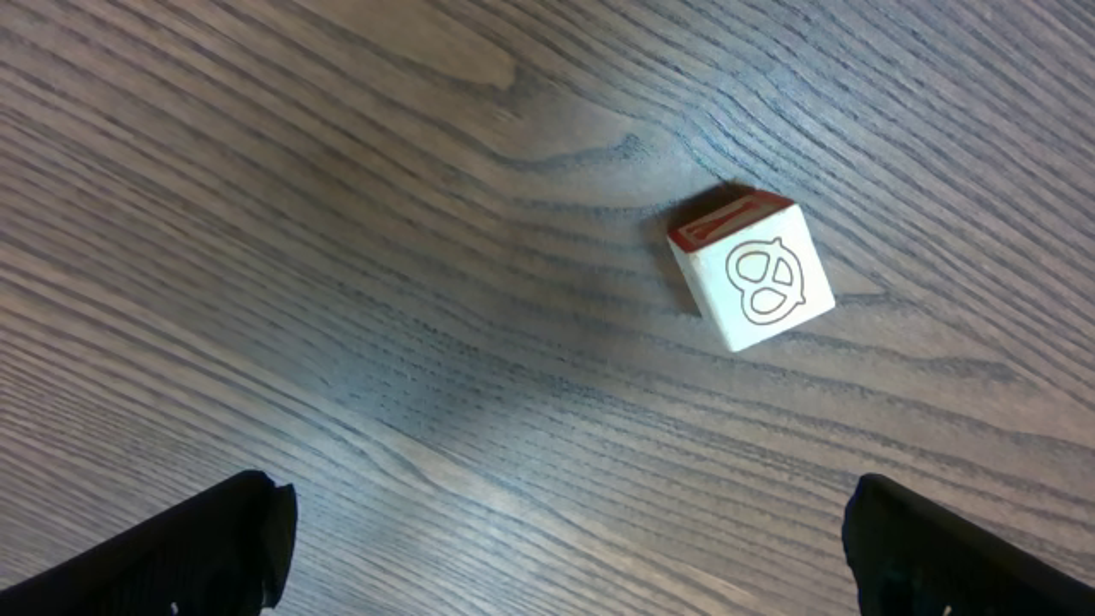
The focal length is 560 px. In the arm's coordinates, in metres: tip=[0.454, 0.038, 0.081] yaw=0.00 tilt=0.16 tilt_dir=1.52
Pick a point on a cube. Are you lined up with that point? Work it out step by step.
Cube: pixel (743, 250)
Going straight down, the gripper lands at: (545, 336)
Error right in the picture: about 0.049 m
Error up in the picture: about 0.034 m
Picture right, in the arm's axes = (cos(yaw), sin(yaw)) = (cos(0.00), sin(0.00)) = (1.000, 0.000)
Picture up, in the arm's axes = (-sin(yaw), cos(yaw)) = (0.000, 1.000)
Move = error right * picture right + error up * picture up = 0.049 * (1.000, 0.000) + 0.034 * (0.000, 1.000) = (0.049, 0.034) m
New position = tip + move = (0.454, 0.038) + (0.049, 0.034) = (0.503, 0.072) m
Length of the move = sqrt(0.049^2 + 0.034^2) = 0.060 m
Lined up (within 0.02 m)? 0.060 >= 0.02, so no
